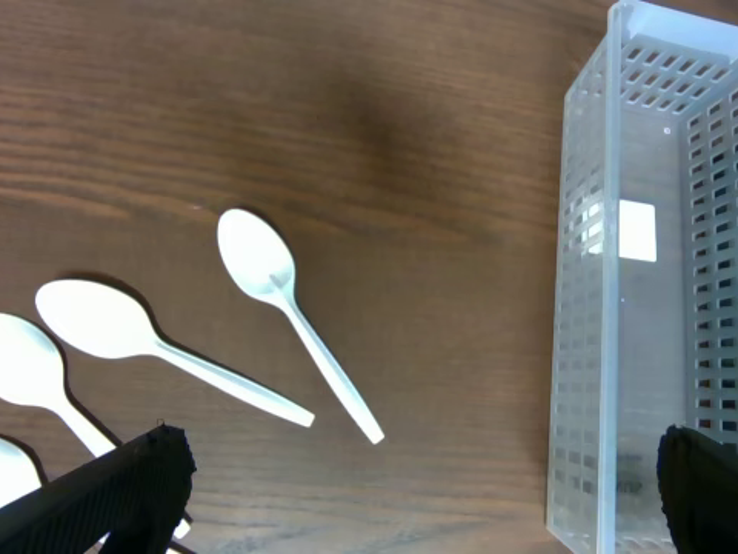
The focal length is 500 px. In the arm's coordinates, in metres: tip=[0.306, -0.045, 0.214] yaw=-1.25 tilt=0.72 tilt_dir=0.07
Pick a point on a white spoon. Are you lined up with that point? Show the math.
White spoon: at (255, 254)
Spot straight below the gripper: (340, 415)
Gap right in the image ≈ -0.057 m
Gap up in the image ≈ 0.098 m
Image right, in the arm's axes = (cos(yaw), sin(yaw)) = (cos(-1.25), sin(-1.25)) = (0.315, -0.949)
Image up, in the arm's axes = (-sin(yaw), cos(yaw)) = (0.949, 0.315)
Move = gap right × image right + gap up × image up = -0.057 × (0.315, -0.949) + 0.098 × (0.949, 0.315) = (0.075, 0.085) m
Goal = tip + move = (0.306, -0.045) + (0.075, 0.085) = (0.381, 0.040) m
Length of the move = √(0.075² + 0.085²) = 0.113 m
Lined up (within 0.02 m)? 0.113 ≥ 0.02, so no
